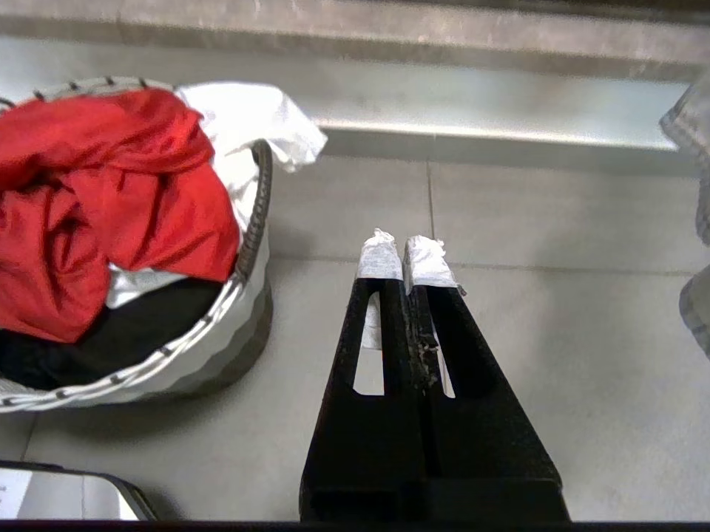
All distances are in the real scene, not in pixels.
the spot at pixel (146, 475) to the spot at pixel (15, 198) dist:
43 centimetres.
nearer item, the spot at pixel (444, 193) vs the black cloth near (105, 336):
The black cloth near (105, 336).
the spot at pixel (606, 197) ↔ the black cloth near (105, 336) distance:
86 centimetres.
